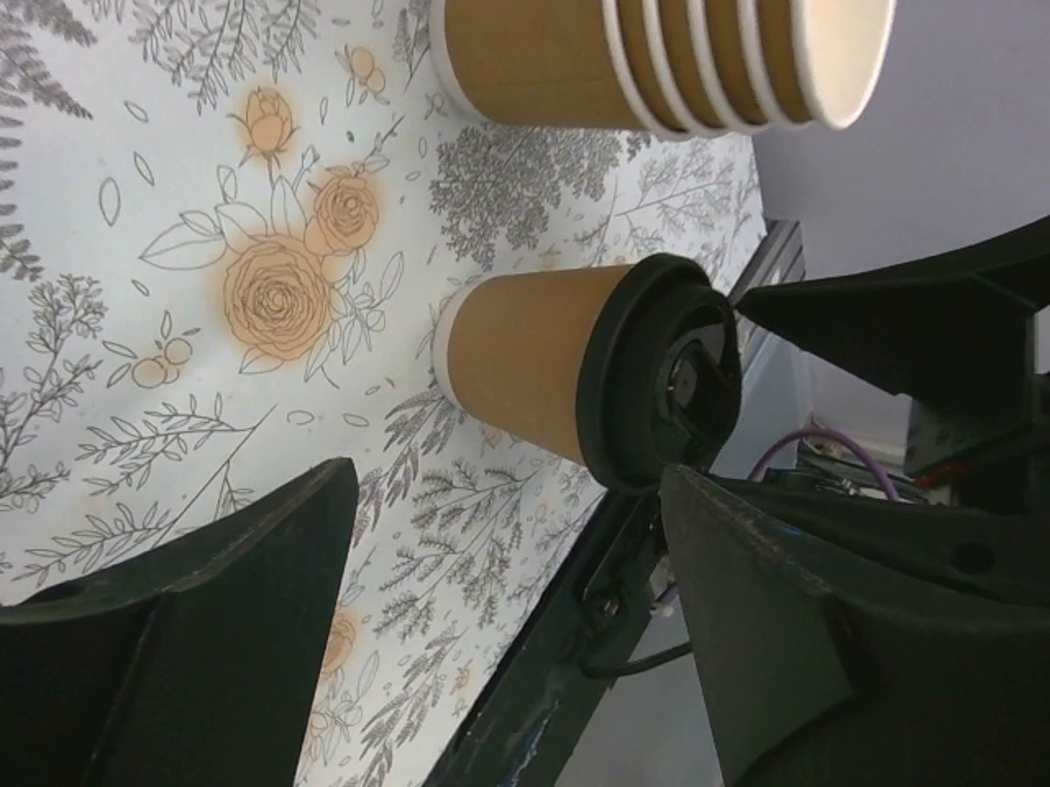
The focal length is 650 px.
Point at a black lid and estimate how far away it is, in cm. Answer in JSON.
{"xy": [658, 392], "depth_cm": 21.6}
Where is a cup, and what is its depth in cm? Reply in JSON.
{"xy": [602, 364], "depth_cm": 21.0}
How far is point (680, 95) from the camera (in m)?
0.191
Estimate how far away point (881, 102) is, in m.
0.459
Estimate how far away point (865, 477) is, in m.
0.663
